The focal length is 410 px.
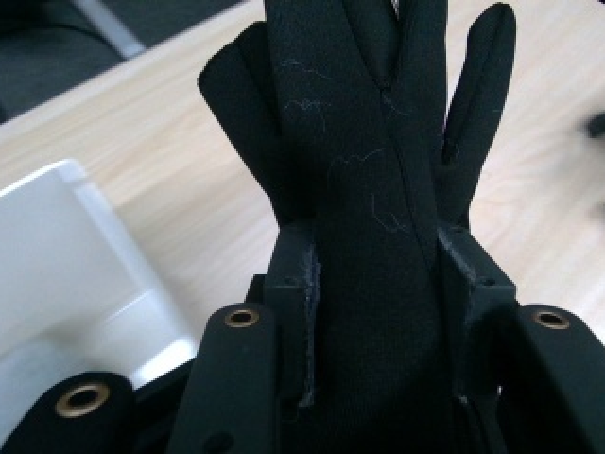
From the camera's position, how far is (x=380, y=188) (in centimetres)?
9.3

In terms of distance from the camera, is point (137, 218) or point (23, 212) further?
point (137, 218)

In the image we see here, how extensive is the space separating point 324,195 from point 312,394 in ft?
0.14

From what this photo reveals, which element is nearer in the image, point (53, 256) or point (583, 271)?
point (53, 256)

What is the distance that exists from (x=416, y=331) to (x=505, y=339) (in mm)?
20

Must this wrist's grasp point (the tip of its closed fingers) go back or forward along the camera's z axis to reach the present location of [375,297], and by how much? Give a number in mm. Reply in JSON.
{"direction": "back", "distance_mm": 24}

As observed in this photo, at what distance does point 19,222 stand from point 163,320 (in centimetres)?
13.2

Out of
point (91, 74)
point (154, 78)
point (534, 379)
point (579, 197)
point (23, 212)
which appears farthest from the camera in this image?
point (91, 74)

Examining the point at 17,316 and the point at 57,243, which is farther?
the point at 17,316

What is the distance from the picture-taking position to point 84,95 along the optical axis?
413mm

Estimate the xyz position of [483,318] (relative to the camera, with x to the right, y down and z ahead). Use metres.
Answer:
(0.034, 0.017, 0.075)

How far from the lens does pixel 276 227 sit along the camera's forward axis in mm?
343

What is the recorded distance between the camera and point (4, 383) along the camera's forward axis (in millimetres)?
279

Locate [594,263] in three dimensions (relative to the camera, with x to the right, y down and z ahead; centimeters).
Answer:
(24.1, 3.1, 31.9)

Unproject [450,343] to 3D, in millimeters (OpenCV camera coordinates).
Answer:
(31, 24, 83)

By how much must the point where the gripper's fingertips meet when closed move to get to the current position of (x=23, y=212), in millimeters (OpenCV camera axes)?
(-147, -14, 87)

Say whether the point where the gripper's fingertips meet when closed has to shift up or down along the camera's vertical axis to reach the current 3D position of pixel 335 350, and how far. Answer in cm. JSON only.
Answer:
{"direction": "down", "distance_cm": 1.9}

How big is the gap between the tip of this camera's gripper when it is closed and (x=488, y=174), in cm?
29.6

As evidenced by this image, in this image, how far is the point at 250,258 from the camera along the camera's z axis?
332 millimetres

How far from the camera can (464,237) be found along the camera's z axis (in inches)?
3.67

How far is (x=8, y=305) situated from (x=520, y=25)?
1.761 feet

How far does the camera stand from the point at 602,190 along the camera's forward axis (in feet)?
1.15

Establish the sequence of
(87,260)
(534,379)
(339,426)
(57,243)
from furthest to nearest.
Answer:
(87,260), (57,243), (339,426), (534,379)

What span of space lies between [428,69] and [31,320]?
0.27 metres

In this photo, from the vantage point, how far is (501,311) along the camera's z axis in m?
0.07

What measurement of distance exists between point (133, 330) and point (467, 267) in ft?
0.93

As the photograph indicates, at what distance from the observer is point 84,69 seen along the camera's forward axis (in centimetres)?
137.3
